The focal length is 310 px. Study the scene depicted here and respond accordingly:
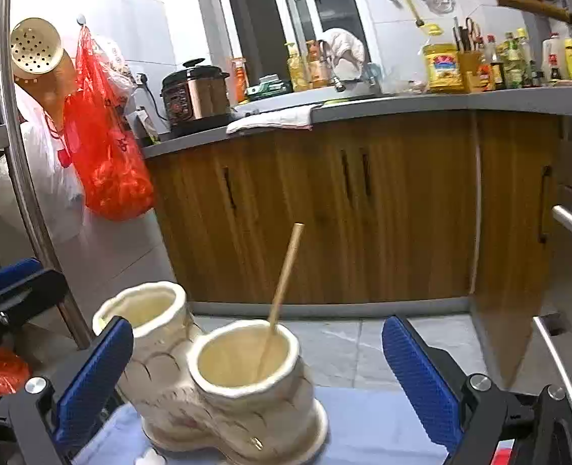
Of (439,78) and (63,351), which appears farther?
(439,78)

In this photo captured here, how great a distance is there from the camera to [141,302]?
0.827 ft

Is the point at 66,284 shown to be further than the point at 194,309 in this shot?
No

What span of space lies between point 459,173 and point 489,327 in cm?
48.6

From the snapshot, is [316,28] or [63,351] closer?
[63,351]

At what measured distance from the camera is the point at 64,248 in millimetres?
756

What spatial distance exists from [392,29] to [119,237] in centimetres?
148.2

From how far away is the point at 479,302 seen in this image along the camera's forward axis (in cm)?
89.4

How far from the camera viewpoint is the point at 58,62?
0.648 meters

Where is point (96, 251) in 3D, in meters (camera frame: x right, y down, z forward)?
(-0.621, 0.062, 0.887)

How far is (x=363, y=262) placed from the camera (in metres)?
1.054

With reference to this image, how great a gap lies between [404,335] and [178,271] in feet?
4.239

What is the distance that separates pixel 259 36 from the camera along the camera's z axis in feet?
4.798

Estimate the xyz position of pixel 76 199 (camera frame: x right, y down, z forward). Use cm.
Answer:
(-54.1, -8.7, 67.1)

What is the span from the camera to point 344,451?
0.218 meters

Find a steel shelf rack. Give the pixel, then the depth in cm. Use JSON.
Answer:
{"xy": [11, 88], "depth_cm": 30.8}

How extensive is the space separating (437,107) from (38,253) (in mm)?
1021

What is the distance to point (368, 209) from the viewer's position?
0.978 m
